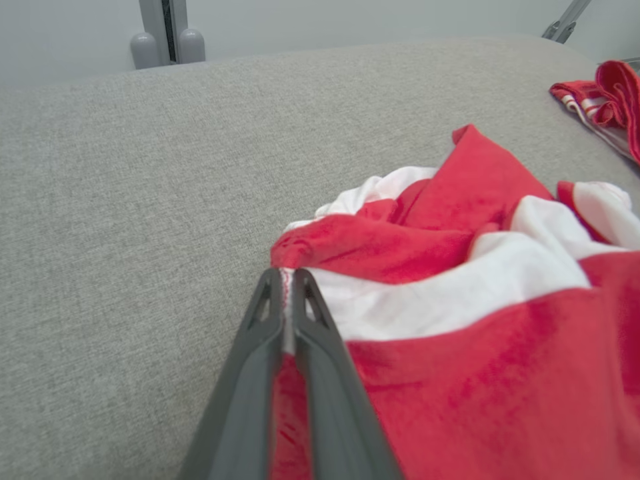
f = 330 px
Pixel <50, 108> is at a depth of 8 inches.
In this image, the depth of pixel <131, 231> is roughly 6 inches.
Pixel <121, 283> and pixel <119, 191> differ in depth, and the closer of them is pixel <121, 283>.
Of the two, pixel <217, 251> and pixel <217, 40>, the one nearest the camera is pixel <217, 251>.
